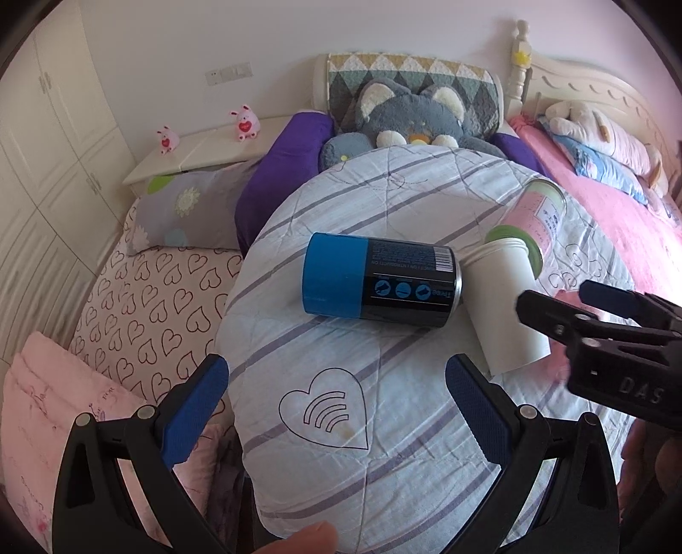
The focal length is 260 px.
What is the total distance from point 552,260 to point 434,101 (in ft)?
2.356

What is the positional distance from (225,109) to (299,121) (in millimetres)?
601

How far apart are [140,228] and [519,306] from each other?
1.205m

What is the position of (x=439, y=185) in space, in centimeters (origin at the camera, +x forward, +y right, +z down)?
(31.1, 13.8, -12.6)

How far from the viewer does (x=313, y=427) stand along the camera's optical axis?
16.6 cm

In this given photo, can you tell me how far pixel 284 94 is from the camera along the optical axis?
980 mm

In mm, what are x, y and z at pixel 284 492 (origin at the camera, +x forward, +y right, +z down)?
(143, -37, 155)

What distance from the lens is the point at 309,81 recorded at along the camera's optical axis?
36.01 inches

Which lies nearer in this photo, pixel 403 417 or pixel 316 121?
pixel 403 417

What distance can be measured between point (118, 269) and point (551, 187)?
4.544ft

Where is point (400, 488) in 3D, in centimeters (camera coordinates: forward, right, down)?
(13.5, 4.5, 14.3)

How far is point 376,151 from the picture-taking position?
1.213ft

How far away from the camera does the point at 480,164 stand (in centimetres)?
33.9

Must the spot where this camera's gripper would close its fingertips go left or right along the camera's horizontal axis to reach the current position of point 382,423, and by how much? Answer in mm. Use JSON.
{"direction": "right", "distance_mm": 34}

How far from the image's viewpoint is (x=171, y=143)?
3.464 feet

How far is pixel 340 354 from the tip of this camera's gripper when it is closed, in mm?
70

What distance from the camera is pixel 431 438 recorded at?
154mm

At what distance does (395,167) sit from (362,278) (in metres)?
0.235

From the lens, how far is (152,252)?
892 millimetres

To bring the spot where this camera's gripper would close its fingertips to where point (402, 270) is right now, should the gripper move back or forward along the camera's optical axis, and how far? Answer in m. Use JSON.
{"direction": "forward", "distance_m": 0.038}

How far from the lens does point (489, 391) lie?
0.246 ft

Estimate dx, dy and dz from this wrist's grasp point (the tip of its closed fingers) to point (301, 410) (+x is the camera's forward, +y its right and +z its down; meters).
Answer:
(0.043, -0.024, 0.059)

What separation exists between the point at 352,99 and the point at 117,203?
61.76 inches

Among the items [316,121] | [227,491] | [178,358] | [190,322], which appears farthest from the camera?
[316,121]

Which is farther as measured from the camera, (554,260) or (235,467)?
(235,467)

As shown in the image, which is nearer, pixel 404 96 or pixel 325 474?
pixel 325 474

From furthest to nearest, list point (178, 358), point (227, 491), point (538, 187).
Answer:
point (178, 358), point (227, 491), point (538, 187)
